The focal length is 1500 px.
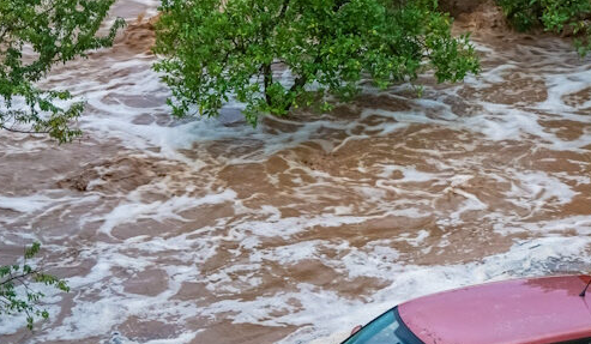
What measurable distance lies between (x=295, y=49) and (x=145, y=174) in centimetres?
228

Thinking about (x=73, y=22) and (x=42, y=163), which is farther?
(x=42, y=163)

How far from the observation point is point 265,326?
43.0 ft

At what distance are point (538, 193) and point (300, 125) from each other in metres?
3.60

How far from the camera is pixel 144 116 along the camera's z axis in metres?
18.8

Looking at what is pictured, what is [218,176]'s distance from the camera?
663 inches

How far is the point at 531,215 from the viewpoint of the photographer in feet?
50.5

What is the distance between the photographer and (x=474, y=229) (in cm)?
1500

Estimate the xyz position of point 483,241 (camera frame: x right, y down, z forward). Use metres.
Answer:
(1.84, 0.68, 14.67)

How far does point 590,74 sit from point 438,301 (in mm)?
9868

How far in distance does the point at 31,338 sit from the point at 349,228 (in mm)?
3613

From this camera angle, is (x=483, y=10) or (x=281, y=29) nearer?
(x=281, y=29)

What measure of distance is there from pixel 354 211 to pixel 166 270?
2253 mm

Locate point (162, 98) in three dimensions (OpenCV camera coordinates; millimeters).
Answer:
(-1705, -942, 19432)

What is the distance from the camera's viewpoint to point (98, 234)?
15.5m

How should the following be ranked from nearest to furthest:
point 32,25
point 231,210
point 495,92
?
1. point 32,25
2. point 231,210
3. point 495,92

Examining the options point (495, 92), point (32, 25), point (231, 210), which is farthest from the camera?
point (495, 92)

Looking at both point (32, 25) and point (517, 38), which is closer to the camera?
point (32, 25)

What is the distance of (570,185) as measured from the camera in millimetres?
16238

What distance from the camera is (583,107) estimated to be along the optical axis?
1866 centimetres

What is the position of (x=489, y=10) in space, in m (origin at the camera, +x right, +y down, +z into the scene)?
(2.83, -2.36, 21.72)

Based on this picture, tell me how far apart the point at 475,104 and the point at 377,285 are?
5507 millimetres

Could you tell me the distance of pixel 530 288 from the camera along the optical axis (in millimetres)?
10735
